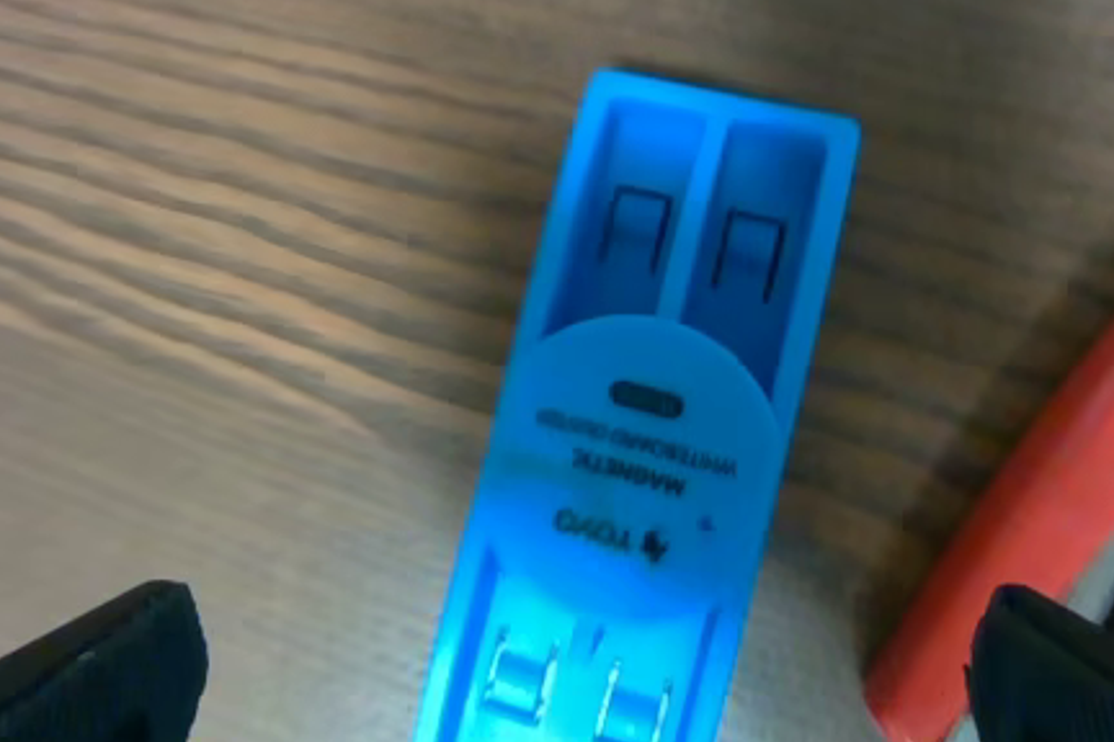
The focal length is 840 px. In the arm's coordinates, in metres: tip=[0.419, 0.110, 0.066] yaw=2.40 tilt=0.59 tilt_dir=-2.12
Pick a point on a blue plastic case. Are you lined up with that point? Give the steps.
Blue plastic case: pixel (633, 472)
Where the gripper would land: (608, 570)
Error right in the picture ≈ 0.004 m
Error up in the picture ≈ 0.016 m
Picture right, in the arm's axes = (cos(yaw), sin(yaw)) = (cos(2.40), sin(2.40)) = (-0.737, 0.675)
Picture up, in the arm's axes = (-sin(yaw), cos(yaw)) = (-0.675, -0.737)
Move = error right * picture right + error up * picture up = 0.004 * (-0.737, 0.675) + 0.016 * (-0.675, -0.737) = (-0.014, -0.009) m
Goal = tip + move = (0.419, 0.110) + (-0.014, -0.009) = (0.405, 0.101) m
Distance to move = sqrt((-0.014)^2 + (-0.009)^2) = 0.017 m
Lined up (within 0.02 m)? 0.017 < 0.02, so yes
